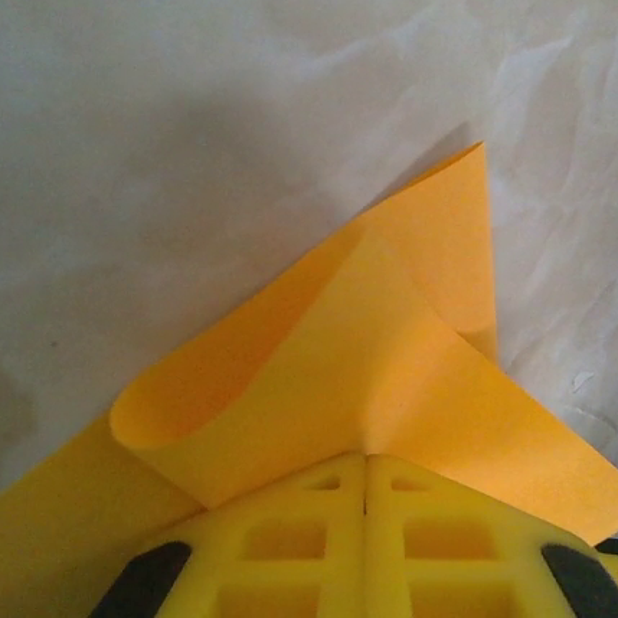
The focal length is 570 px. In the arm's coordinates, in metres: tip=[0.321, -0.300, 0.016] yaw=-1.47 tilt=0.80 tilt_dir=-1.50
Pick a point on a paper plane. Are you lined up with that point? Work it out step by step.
Paper plane: at (339, 359)
Going straight down, the gripper lands at: (356, 477)
Gap right in the image ≈ -0.005 m
Gap up in the image ≈ 0.028 m
Image right, in the arm's axes = (cos(yaw), sin(yaw)) = (cos(-1.47), sin(-1.47)) = (0.101, -0.995)
Image up, in the arm's axes = (-sin(yaw), cos(yaw)) = (0.995, 0.101)
Move = gap right × image right + gap up × image up = -0.005 × (0.101, -0.995) + 0.028 × (0.995, 0.101) = (0.027, 0.008) m
Target = tip + move = (0.321, -0.300) + (0.027, 0.008) = (0.348, -0.292) m
Length of the move = √(0.027² + 0.008²) = 0.028 m
Lined up (within 0.02 m)? 0.028 ≥ 0.02, so no
